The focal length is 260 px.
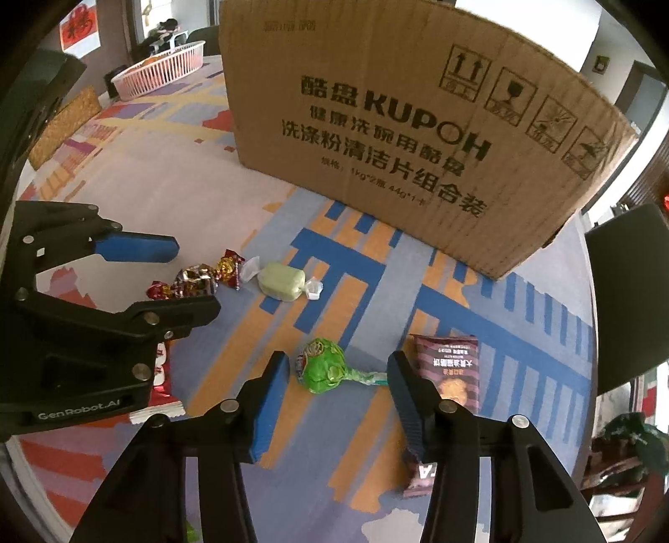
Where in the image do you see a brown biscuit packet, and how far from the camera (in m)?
(450, 376), 0.123 m

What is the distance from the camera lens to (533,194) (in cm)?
9.4

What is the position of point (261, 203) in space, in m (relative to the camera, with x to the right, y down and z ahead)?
(-0.057, -0.062, 0.177)

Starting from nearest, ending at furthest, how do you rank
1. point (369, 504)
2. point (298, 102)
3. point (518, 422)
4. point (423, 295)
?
point (518, 422), point (369, 504), point (298, 102), point (423, 295)

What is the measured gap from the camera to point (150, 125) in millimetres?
239

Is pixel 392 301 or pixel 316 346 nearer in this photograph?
pixel 316 346

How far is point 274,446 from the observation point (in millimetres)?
109

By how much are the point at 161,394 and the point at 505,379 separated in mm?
201

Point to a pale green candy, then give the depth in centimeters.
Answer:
[281,282], 13.9 centimeters

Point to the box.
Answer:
[418,117]

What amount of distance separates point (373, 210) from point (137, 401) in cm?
17.0

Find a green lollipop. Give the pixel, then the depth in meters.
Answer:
(320,370), 0.108 meters

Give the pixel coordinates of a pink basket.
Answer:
(161, 69)

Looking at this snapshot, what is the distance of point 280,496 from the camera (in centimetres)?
9.6

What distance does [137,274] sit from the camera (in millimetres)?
142

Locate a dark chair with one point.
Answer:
(627,293)

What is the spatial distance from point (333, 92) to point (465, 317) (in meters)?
0.154

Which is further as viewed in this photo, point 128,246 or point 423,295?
point 423,295

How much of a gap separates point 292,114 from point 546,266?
242 mm

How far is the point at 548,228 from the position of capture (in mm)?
102

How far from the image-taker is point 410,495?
0.097 m

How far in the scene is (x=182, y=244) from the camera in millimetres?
156

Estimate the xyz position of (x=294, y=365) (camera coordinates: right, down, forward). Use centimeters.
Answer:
(-2.3, 4.1, 13.0)
